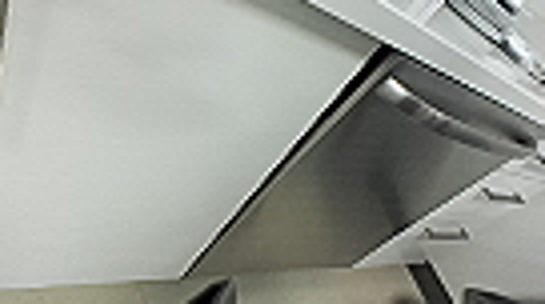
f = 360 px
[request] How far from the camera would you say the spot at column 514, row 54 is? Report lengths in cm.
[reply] ~112.2 centimeters.
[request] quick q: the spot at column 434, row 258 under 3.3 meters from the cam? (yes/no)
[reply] Yes.
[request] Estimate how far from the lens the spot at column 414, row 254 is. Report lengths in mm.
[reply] ~1406 millimeters.
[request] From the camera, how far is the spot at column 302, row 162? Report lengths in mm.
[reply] ~651 millimeters.
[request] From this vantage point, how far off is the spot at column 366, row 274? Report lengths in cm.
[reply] ~146.0 centimeters.
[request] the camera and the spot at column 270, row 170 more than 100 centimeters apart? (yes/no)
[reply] No.
